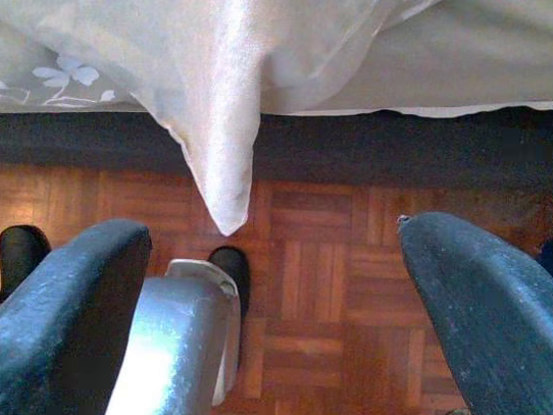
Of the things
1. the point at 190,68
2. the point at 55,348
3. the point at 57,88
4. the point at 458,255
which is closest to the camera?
the point at 55,348

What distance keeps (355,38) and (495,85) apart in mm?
174

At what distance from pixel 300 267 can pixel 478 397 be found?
593mm

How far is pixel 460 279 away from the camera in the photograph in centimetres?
7.7

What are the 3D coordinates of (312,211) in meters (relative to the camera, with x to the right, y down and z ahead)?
(0.058, 0.007, 0.660)

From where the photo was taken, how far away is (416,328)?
66.8 centimetres

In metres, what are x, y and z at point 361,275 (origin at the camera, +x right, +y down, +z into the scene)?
(0.138, 0.112, 0.665)

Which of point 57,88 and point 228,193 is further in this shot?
point 57,88

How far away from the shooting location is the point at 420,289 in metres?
0.094

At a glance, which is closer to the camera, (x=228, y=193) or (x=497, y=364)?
(x=497, y=364)

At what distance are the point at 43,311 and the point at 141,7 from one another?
0.165m

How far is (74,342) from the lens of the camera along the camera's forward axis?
61mm

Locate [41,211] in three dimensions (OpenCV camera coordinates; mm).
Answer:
(-379, 7, 649)

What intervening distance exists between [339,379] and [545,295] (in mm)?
665

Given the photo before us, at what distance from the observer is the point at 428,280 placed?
0.296 feet

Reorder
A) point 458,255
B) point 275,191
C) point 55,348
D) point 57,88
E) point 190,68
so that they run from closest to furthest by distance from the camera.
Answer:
point 55,348
point 458,255
point 190,68
point 57,88
point 275,191

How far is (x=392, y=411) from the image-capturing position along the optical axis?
67.1cm

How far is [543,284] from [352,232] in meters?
0.603

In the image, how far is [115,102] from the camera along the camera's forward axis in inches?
12.49

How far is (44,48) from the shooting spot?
9.99 inches

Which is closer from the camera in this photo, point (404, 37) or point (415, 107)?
point (404, 37)

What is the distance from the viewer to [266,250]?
660 millimetres

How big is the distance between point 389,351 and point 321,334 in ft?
0.375
